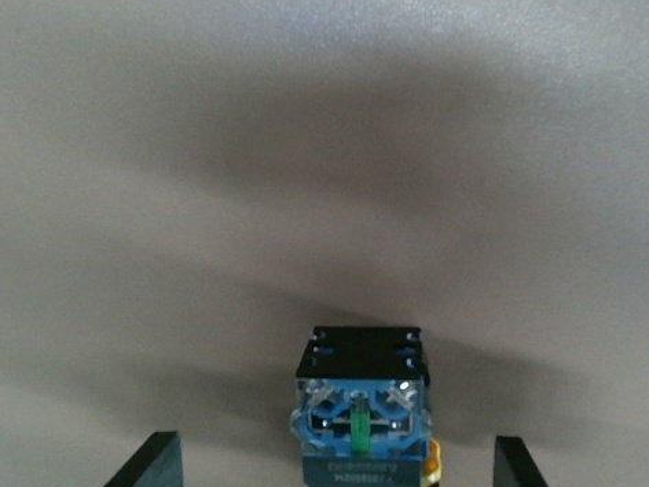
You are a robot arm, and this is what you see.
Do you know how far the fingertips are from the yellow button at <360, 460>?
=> roughly 0.9 inches
